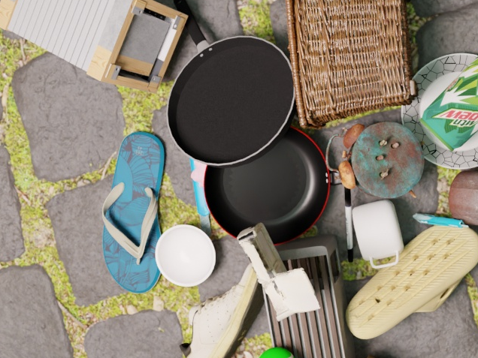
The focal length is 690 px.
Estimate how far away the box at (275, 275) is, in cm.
101.6
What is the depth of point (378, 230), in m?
1.100
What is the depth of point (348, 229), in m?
1.156
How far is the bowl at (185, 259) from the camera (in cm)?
122.7
